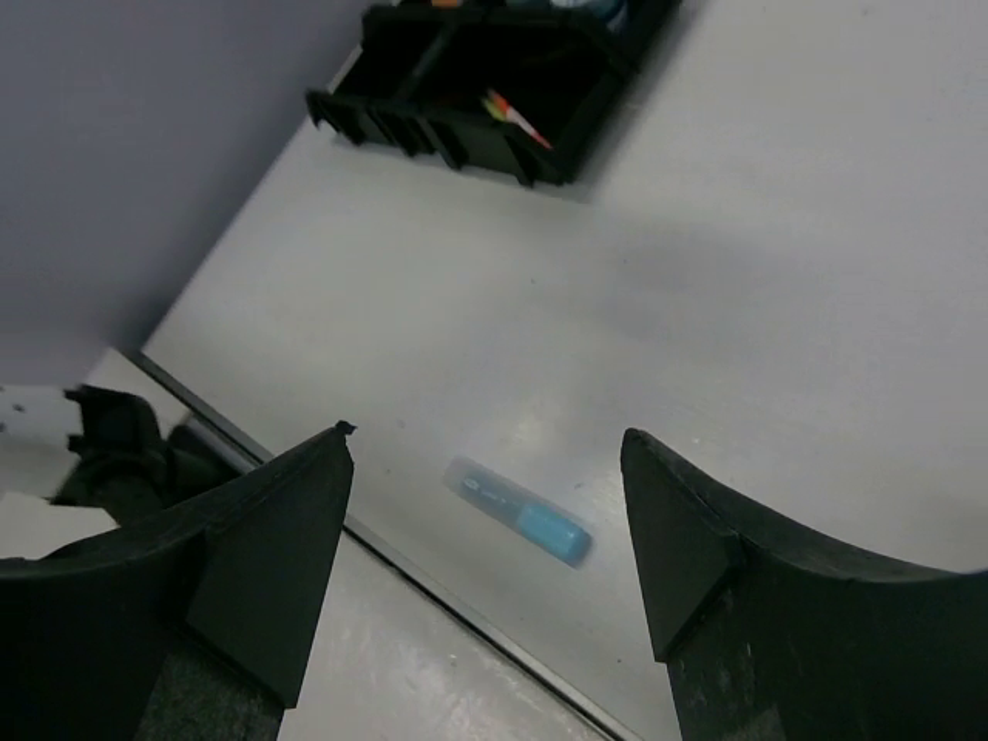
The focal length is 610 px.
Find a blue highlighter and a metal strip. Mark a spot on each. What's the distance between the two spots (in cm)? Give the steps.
Blue highlighter: pixel (516, 508), depth ≈ 41.5 cm
Metal strip: pixel (210, 425), depth ≈ 59.5 cm
Difference in the image plane ≈ 30.2 cm
Depth difference = 59.5 - 41.5 = 18.0 cm
Total distance = √(difference in the image plane² + depth difference²) = √(30.2² + 18.0²) = 35.2 cm
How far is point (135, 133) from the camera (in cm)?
65.7
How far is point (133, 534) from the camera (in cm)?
8.3
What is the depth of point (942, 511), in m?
0.324
